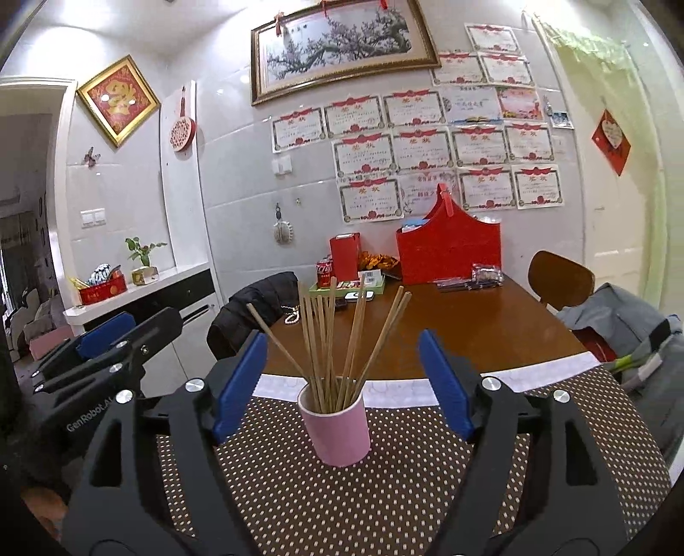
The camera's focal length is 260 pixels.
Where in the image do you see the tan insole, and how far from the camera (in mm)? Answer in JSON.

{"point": null, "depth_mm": null}

Point to a brown wooden table. Answer in JSON.

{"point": [470, 325]}

